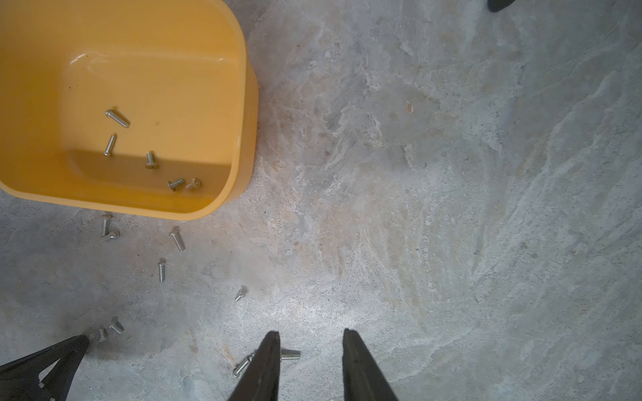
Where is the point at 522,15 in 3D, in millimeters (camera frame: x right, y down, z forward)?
(190, -165, 203)

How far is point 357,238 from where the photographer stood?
237 millimetres

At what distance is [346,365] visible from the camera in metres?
0.084

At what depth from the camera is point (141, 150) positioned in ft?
0.832

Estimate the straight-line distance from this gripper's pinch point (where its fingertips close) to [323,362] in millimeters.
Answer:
189

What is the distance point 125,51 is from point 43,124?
0.117m

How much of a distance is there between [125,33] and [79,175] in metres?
0.158

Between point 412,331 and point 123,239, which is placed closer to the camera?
point 412,331

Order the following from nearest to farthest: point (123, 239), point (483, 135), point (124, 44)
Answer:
point (483, 135) → point (124, 44) → point (123, 239)

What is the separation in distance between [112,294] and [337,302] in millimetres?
275

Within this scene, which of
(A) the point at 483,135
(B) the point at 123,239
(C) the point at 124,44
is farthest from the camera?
(B) the point at 123,239

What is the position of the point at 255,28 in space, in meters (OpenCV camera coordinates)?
(-0.057, -0.176, 0.231)

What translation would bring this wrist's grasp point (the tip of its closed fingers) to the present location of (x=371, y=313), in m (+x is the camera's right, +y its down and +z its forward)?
(0.065, 0.051, 0.146)

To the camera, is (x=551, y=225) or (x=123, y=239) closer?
(x=551, y=225)

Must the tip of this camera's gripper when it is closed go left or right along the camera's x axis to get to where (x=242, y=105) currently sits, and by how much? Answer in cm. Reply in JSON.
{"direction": "left", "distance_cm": 5.3}

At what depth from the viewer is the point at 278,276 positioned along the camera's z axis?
0.250 m

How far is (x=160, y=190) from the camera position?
0.254 m

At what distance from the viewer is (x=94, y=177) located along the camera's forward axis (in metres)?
0.263

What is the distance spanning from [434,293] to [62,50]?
1.500 ft

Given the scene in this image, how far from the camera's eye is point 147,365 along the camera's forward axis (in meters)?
0.279

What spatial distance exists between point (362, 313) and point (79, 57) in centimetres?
40.6

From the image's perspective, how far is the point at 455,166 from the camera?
0.722 ft

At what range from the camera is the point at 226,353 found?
0.265 metres

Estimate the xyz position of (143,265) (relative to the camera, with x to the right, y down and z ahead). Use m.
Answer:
(-0.199, 0.059, 0.269)

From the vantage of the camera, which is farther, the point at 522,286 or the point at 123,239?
the point at 123,239

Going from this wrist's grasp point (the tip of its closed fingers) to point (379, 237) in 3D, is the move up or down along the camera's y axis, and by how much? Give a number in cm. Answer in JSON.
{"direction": "up", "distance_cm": 2.6}

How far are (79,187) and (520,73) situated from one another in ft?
1.539
